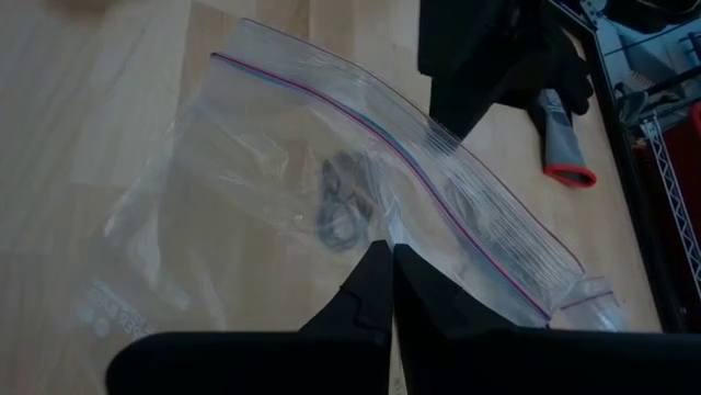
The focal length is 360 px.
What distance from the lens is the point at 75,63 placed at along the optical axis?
18.8 centimetres

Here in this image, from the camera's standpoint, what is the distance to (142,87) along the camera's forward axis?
203 mm

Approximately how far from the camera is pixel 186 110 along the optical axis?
213 millimetres

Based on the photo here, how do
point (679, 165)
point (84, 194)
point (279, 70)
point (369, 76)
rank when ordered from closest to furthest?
1. point (84, 194)
2. point (279, 70)
3. point (369, 76)
4. point (679, 165)

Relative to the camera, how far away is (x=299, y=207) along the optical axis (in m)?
0.234

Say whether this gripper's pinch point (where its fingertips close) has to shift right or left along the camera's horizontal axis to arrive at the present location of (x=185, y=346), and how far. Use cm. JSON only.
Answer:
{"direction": "left", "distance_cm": 2.7}

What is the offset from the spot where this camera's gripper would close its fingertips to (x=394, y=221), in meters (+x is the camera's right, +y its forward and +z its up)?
(0.021, 0.162, 0.002)

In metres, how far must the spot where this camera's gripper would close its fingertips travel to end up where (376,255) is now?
0.017

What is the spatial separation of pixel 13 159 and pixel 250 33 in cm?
15.7

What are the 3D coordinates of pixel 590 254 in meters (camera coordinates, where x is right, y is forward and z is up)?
(0.283, 0.422, -0.065)

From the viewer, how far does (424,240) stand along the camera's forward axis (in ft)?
0.924

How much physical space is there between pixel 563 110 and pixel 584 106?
0.184 ft

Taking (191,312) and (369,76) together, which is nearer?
(191,312)

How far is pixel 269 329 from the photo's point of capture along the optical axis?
20.3cm

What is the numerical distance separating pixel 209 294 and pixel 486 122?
1.054 ft

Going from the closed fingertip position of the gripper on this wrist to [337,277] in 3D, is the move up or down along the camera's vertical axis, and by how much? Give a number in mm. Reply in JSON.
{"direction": "down", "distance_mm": 32}

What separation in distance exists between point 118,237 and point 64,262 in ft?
0.078

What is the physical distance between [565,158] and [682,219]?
94.3 cm

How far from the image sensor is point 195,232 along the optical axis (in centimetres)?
19.6

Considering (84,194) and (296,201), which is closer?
(84,194)

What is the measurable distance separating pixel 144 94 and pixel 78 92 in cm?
3.0

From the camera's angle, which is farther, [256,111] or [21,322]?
[256,111]

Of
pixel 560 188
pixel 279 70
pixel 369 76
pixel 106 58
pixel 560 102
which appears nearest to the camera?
pixel 106 58

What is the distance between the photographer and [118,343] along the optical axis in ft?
0.539

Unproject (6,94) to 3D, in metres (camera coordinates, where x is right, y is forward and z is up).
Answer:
(-0.166, 0.169, 0.050)

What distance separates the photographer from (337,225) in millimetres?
246

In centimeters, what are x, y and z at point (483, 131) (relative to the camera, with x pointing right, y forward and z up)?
(13.7, 37.4, 7.2)
